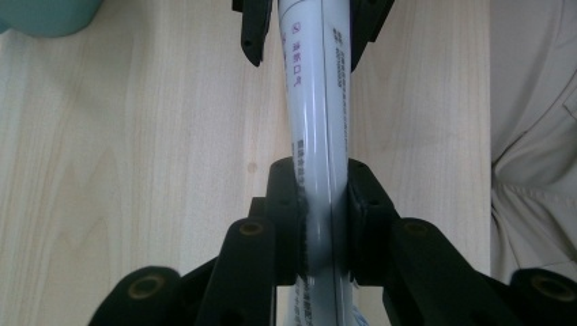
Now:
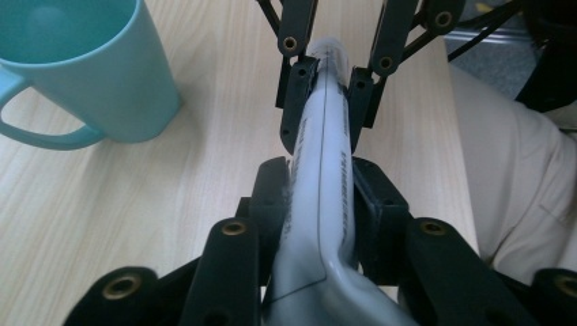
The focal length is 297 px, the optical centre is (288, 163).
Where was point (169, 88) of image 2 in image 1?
out of view
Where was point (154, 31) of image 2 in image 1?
out of view
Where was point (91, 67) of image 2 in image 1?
out of view
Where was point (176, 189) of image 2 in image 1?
[122, 98]
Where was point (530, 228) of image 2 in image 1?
[544, 132]
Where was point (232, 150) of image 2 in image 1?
[189, 43]
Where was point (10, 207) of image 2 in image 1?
out of view
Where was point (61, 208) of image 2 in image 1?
out of view
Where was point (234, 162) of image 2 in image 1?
[194, 60]
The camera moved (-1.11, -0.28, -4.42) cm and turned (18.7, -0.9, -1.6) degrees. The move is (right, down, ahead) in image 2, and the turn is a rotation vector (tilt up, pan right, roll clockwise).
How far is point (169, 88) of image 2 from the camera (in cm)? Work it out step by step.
Same point in image 1: out of view, so can't triangulate
Depth by eye ≈ 23.0 cm
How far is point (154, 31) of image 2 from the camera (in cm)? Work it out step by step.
Same point in image 1: out of view, so can't triangulate
Depth by eye ≈ 18.8 cm
